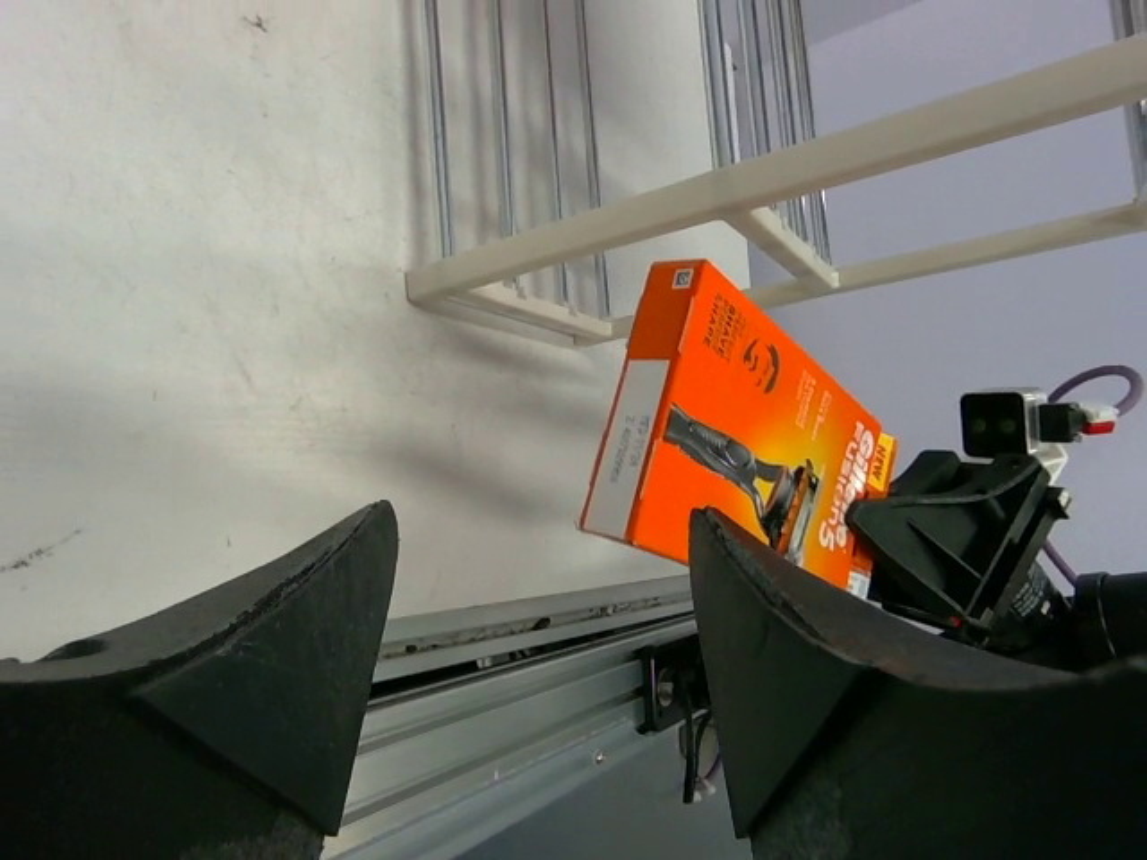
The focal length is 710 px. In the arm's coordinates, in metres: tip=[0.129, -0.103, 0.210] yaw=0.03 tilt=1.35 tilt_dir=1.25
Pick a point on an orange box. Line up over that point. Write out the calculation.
Orange box: at (730, 421)
Going straight down, the gripper lands at: (102, 558)
Gap right in the picture ≈ 0.108 m
Gap up in the picture ≈ 0.050 m
Picture right, in the arm's axes = (cos(yaw), sin(yaw)) = (cos(0.03), sin(0.03)) = (1.000, 0.030)
Picture up, in the arm's axes = (-sin(yaw), cos(yaw)) = (-0.030, 1.000)
Move = gap right · picture right + gap up · picture up = 0.108 · (1.000, 0.030) + 0.050 · (-0.030, 1.000) = (0.106, 0.053) m
Target = tip + move = (0.129, -0.103) + (0.106, 0.053) = (0.235, -0.050) m
Length of the move = √(0.106² + 0.053²) = 0.119 m
Lined up to begin with (within 0.02 m)? 0.119 ≥ 0.02, so no
